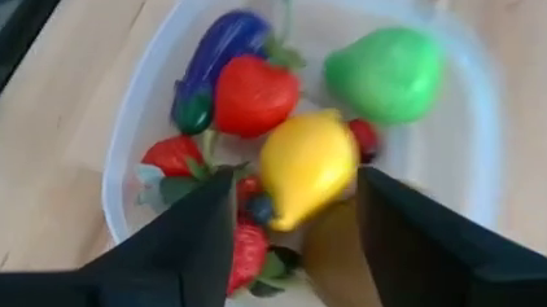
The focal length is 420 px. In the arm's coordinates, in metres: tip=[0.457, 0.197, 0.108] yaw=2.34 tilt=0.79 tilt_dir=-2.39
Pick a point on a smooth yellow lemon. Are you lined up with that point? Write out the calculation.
Smooth yellow lemon: at (307, 166)
Spot straight below the gripper: (283, 233)
Error right in the picture: about 0.010 m
Error up in the picture: about 0.026 m
Picture right, in the arm's axes = (cos(yaw), sin(yaw)) = (cos(2.34), sin(2.34)) = (-0.696, 0.718)
Picture up, in the arm's axes = (-sin(yaw), cos(yaw)) = (-0.718, -0.696)
Move = error right * picture right + error up * picture up = 0.010 * (-0.696, 0.718) + 0.026 * (-0.718, -0.696) = (-0.026, -0.011) m
Target = tip + move = (0.457, 0.197) + (-0.026, -0.011) = (0.431, 0.186) m
Distance to move = sqrt((-0.026)^2 + (-0.011)^2) = 0.028 m
Lined up (within 0.02 m)? 0.028 >= 0.02, so no
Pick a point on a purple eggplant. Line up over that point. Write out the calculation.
Purple eggplant: at (217, 52)
Spot straight below the gripper: (283, 233)
Error right in the picture: about -0.031 m
Error up in the picture: about 0.086 m
Picture right, in the arm's axes = (cos(yaw), sin(yaw)) = (cos(2.34), sin(2.34)) = (-0.696, 0.718)
Picture up, in the arm's axes = (-sin(yaw), cos(yaw)) = (-0.718, -0.696)
Move = error right * picture right + error up * picture up = -0.031 * (-0.696, 0.718) + 0.086 * (-0.718, -0.696) = (-0.040, -0.082) m
Target = tip + move = (0.457, 0.197) + (-0.040, -0.082) = (0.417, 0.115) m
Distance to move = sqrt((-0.040)^2 + (-0.082)^2) = 0.091 m
Lined up before the move (within 0.02 m)? 0.091 >= 0.02, so no
